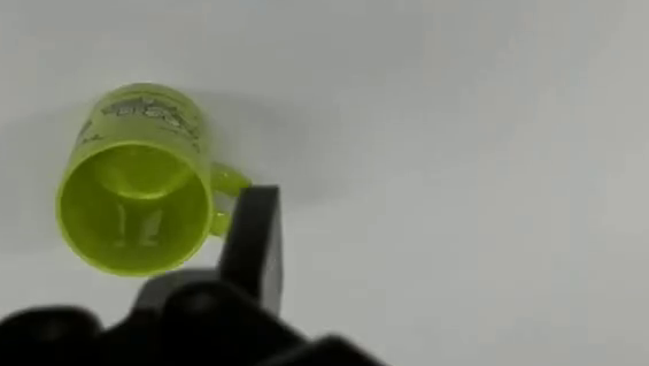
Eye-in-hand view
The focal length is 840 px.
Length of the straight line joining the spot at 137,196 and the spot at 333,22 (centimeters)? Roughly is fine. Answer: 17
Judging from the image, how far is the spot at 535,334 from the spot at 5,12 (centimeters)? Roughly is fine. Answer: 46
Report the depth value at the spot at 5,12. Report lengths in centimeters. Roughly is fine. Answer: 51
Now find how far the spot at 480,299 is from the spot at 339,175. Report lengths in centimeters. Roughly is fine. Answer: 16
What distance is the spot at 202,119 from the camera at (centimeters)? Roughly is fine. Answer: 55
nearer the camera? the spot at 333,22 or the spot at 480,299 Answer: spot at 333,22
